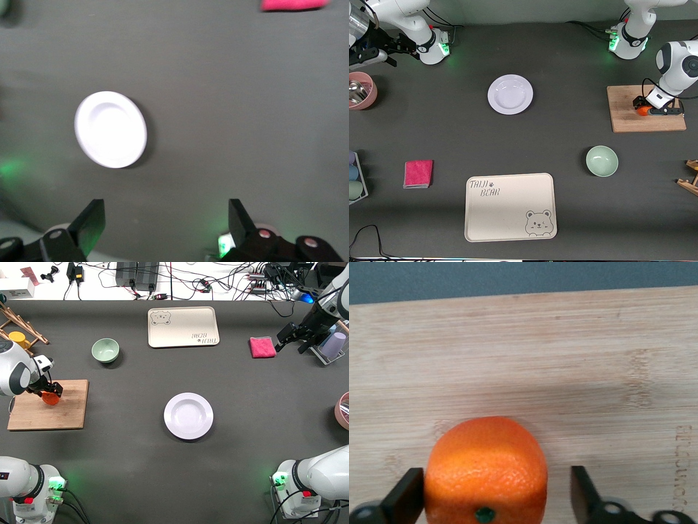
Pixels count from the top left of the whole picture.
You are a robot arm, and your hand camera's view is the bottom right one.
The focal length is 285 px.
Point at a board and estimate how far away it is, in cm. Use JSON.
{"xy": [588, 364], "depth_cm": 17.1}
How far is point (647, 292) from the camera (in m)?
0.16
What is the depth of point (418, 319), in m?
0.17
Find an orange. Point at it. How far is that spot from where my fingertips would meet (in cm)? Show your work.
Where the fingertips would meet: at (498, 488), depth ≈ 16.4 cm
Orange: at (485, 483), depth ≈ 12.6 cm
Ahead = object depth − fingertip depth = 12.6 − 16.4 = -3.8 cm
Right of the fingertips ≈ -0.4 cm
Down from the fingertips ≈ -1.6 cm
Straight-line distance = √(ahead² + right² + down²) = √((-3.8)² + (-0.4)² + (-1.6)²) = 4.1 cm
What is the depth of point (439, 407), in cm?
17.7
